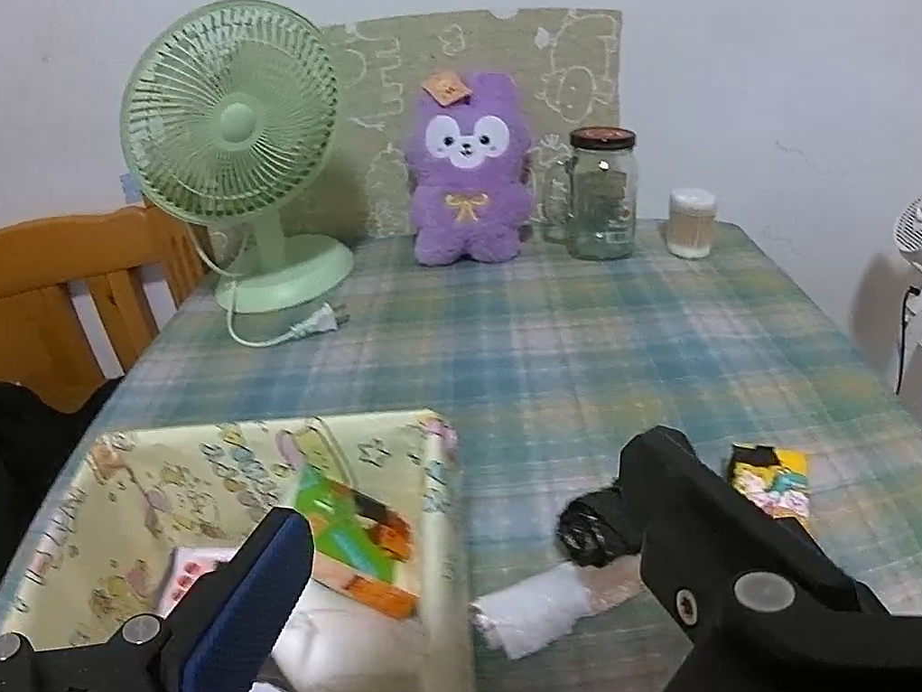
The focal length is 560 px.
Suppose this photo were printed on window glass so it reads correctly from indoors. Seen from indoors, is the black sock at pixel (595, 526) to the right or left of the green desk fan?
right
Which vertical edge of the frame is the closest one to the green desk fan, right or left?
left
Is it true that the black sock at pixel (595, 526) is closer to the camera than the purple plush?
yes
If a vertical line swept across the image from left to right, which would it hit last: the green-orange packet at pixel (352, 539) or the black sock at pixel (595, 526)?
the black sock
